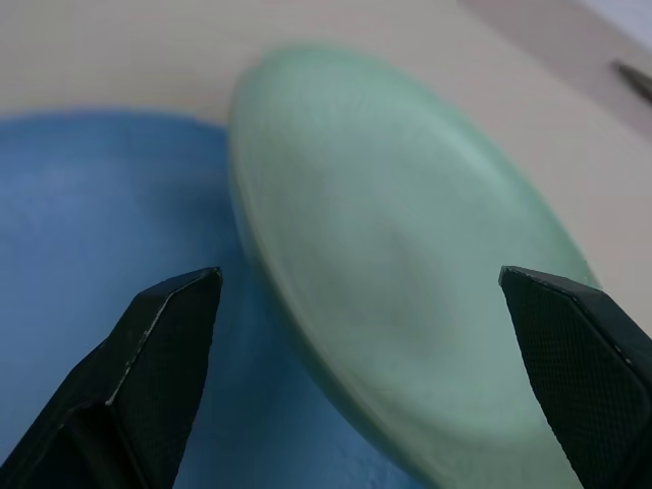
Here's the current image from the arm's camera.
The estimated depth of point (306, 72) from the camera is 18.8 centimetres.
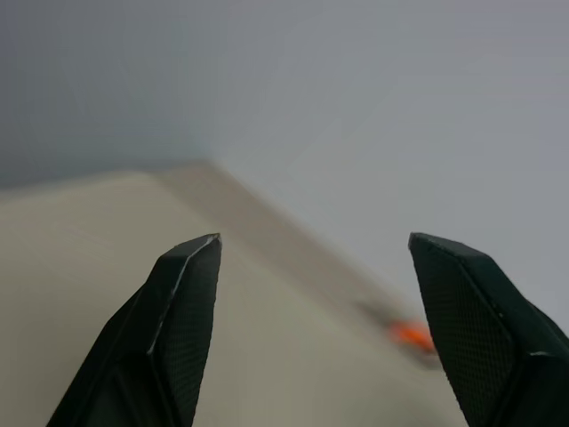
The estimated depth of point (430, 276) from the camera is 9.0 centimetres.
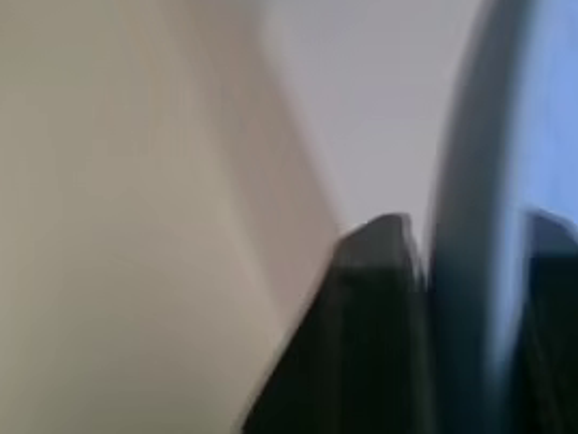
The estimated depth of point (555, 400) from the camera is 6.3 centimetres.
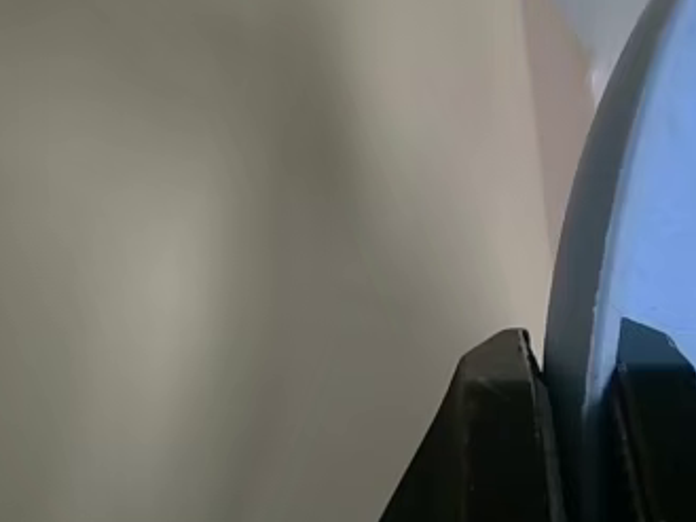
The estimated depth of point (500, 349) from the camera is 8.1 centimetres.
